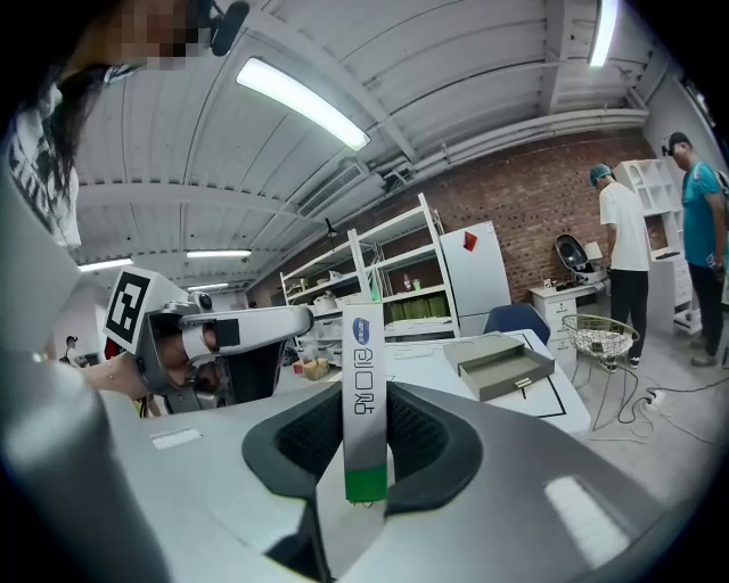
- What distance is the open box at (500, 364) from the camera at? Give it in m. Digits only.
= 0.43
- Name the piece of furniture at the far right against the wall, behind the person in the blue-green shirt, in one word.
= Shelf
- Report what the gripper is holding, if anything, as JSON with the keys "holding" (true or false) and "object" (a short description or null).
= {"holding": true, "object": "slim white box with a green end"}
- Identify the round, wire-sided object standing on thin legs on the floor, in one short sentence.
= It is a wire basket on a stand.
- is the camera less than 0.9 m away from point (521, 288)
Write 1 for yes and 0 for no.
= 0
